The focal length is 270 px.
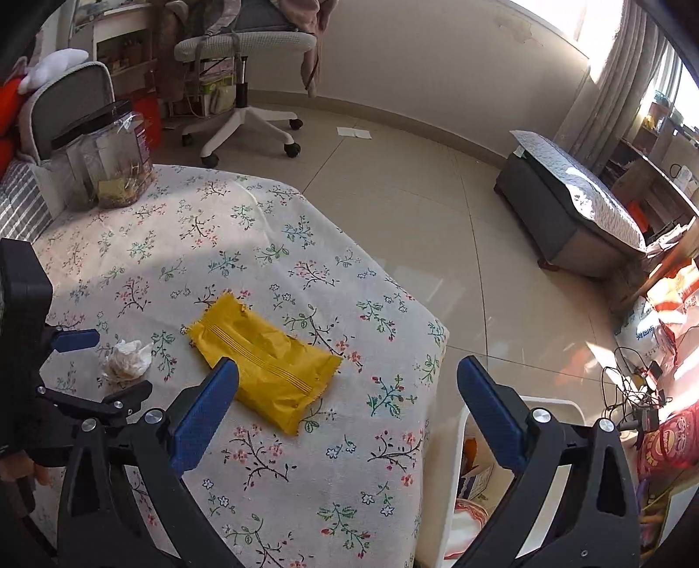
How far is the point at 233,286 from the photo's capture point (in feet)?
0.851

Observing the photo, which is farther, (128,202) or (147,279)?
(128,202)

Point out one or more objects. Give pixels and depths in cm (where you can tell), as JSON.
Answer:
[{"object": "patterned grey cushion", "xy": [583, 191]}, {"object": "white plastic waste bin", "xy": [564, 406], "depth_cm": 23.4}, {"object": "floor", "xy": [539, 320], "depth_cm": 67.2}]

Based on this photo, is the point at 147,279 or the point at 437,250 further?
the point at 437,250

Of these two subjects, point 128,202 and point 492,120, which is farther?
point 492,120

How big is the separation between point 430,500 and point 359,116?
171.6cm

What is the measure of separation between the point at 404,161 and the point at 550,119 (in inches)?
41.68

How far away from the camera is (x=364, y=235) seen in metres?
0.742

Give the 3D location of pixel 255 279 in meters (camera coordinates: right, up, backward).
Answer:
(-0.100, 0.006, -0.274)

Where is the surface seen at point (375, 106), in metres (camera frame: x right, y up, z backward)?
(0.152, 1.072, -1.353)

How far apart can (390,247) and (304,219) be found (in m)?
0.414

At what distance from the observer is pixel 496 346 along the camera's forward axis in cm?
59.1

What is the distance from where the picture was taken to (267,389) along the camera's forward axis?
0.608ft

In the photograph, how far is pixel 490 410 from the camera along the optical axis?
3.09 inches

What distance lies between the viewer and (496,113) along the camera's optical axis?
45.83 inches

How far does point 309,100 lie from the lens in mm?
1367

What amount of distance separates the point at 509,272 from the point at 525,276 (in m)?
0.079

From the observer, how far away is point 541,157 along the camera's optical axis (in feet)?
2.534
